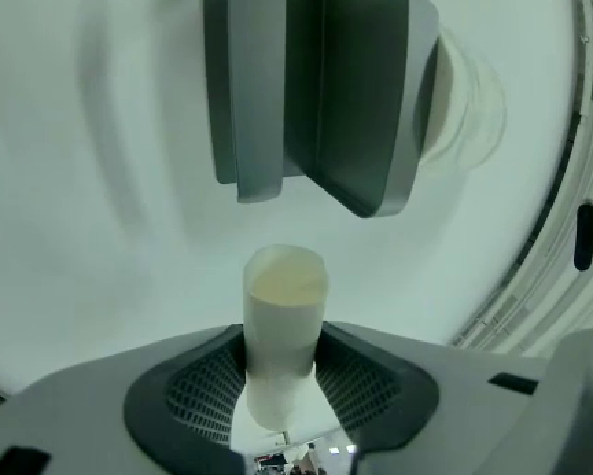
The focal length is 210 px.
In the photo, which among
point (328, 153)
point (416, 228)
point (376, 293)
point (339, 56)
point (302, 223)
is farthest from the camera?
point (376, 293)

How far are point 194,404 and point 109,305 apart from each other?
0.629ft

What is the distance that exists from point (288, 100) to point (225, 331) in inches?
6.03

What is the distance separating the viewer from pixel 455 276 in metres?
0.46

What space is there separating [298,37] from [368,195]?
0.12 metres

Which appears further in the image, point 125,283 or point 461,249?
point 461,249

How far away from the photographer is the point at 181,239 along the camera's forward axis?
16.5 centimetres

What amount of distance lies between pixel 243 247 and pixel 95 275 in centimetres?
15.2

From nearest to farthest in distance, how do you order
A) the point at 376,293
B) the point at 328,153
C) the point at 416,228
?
the point at 328,153, the point at 416,228, the point at 376,293

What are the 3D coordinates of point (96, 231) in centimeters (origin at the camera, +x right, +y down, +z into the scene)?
(-16.6, -0.4, 12.8)

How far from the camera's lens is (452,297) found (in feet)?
1.80

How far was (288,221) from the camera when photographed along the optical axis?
0.20 m

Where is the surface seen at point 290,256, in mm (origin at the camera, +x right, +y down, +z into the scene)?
(-3, 9, 98)

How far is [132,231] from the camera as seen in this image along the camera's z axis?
0.465ft

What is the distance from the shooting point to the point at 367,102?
0.317ft

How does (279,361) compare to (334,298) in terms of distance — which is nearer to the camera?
(279,361)

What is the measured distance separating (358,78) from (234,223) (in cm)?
14.3

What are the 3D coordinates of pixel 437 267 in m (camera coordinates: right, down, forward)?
(0.283, 0.060, 0.382)

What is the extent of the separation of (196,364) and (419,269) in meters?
0.39

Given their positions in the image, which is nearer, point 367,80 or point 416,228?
point 367,80

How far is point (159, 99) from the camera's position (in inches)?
4.02

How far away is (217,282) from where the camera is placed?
206 mm

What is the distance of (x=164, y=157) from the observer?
0.12 meters
